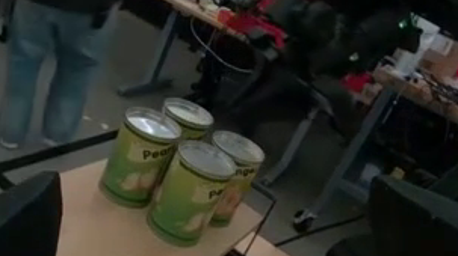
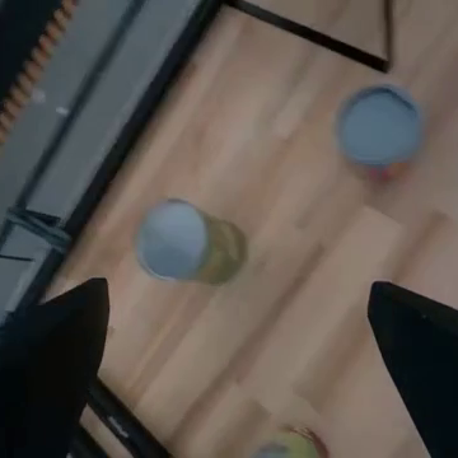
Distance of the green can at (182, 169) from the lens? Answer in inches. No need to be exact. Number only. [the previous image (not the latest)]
20

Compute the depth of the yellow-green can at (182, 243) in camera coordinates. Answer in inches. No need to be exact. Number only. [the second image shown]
13

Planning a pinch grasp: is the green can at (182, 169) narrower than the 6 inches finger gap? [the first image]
yes

